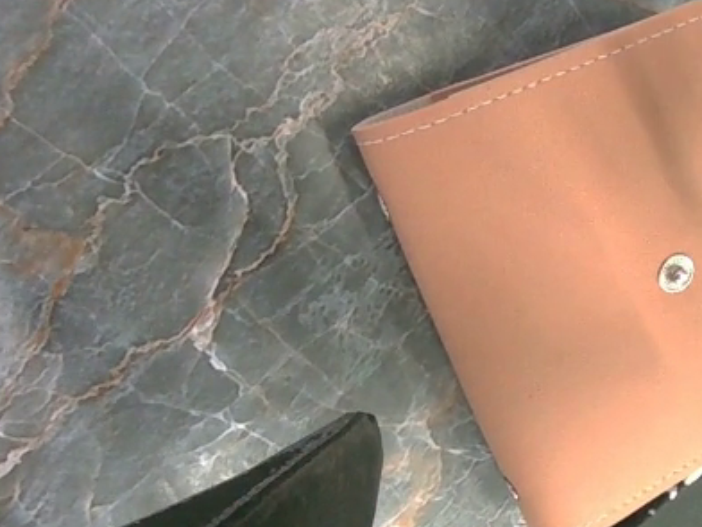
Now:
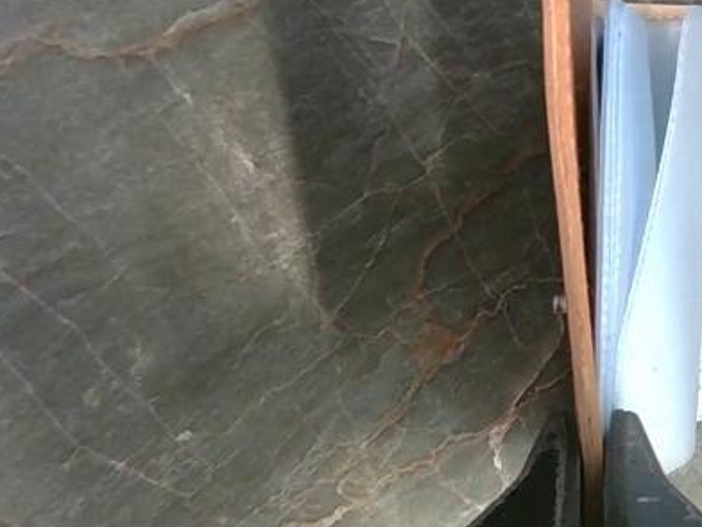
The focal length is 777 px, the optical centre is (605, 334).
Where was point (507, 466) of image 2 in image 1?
[236, 366]
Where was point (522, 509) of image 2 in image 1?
on the gripper
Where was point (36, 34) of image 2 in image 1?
out of view
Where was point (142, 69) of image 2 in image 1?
out of view
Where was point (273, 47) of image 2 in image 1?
out of view
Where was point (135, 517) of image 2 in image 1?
out of view
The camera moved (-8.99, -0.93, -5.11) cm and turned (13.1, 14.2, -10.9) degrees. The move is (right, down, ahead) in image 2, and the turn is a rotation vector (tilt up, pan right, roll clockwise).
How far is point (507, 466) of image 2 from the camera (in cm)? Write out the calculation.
Match in image 1: (236, 366)
Lens distortion: small
With the camera's turn undone = (236, 366) rotated by (-13.1, -14.2, 10.9) degrees = (-71, 463)
Disparity in x = -71 - 507 = -578 px
Pixels from centre = -71 - 605 = -676 px
Depth = (focal length × move right - pixels from centre × move ahead) / disparity = (777 × (-8.99) - (-676) × (-5.11)) / (-578) = (-6985.23 - 3454.36) / (-578) = -10439.59 / (-578) = 18.1 cm
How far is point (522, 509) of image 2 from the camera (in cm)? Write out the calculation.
Match in image 1: it moves with the camera, so can't triangulate
Depth by eye ≈ 9.6 cm
